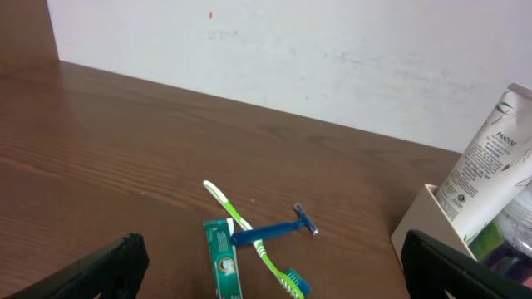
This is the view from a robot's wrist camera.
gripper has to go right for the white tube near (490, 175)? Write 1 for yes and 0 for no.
1

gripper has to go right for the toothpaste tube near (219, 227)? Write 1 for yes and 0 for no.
0

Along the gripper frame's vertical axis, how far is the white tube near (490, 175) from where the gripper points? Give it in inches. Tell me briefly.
It's 2.1 in down in the gripper's frame.

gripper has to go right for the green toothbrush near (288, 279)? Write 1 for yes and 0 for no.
1

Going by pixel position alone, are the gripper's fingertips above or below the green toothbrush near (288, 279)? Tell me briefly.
In the picture, the gripper's fingertips are above the green toothbrush near (288, 279).

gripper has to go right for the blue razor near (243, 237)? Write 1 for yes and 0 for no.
0

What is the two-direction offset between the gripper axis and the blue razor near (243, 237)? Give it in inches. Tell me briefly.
It's 1.0 in left and 5.4 in down.

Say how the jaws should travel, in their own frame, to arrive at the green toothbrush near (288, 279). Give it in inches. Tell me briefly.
Move 0.8 in right, 6.2 in down and 4.4 in forward.

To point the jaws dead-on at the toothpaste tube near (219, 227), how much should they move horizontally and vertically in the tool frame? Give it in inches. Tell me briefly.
You'd move 2.1 in left and 5.4 in down.

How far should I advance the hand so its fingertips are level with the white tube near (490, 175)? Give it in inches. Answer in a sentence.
For the fingertips to be even with the white tube near (490, 175), the arm must advance 5.2 in.

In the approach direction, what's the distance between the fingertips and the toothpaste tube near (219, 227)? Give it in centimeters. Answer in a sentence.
For the fingertips to be even with the toothpaste tube near (219, 227), the arm must advance 15.9 cm.

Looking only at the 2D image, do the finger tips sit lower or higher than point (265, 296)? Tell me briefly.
The finger tips are higher in the 2D image.

